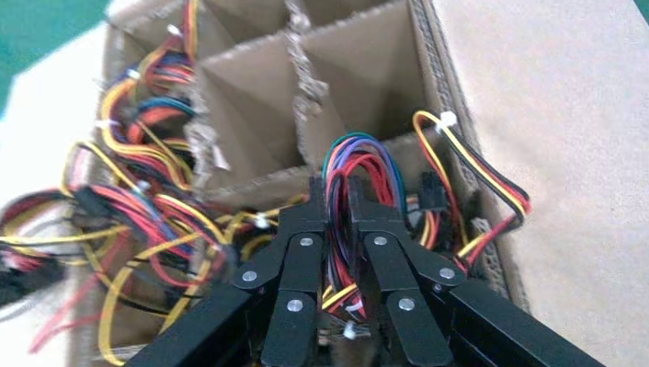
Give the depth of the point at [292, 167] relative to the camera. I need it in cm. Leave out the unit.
41.6
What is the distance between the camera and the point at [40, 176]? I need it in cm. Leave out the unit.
30.3
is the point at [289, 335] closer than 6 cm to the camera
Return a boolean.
False
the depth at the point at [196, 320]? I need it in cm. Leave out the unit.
9.0
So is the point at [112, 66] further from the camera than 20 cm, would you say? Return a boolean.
True
